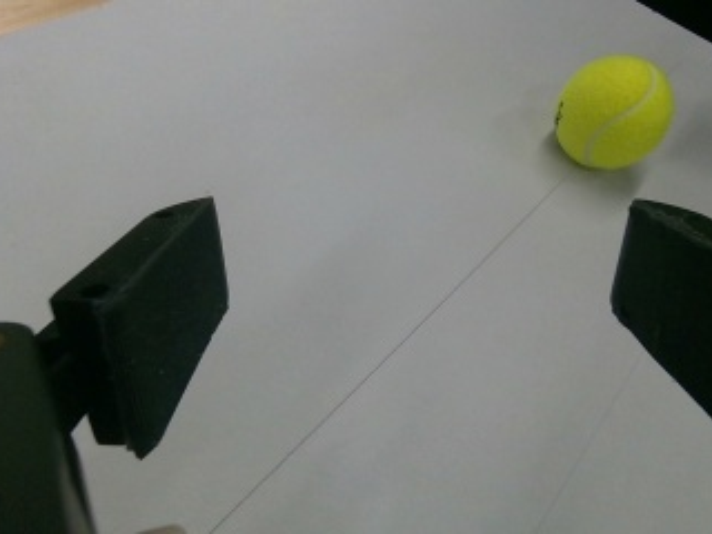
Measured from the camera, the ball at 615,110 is 10.2 in away.
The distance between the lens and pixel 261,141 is 11.0 in.
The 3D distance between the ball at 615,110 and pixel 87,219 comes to 11.0 in.
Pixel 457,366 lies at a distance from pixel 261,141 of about 6.5 in.
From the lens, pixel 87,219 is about 9.3 in away.
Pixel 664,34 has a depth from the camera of 16.5 in.
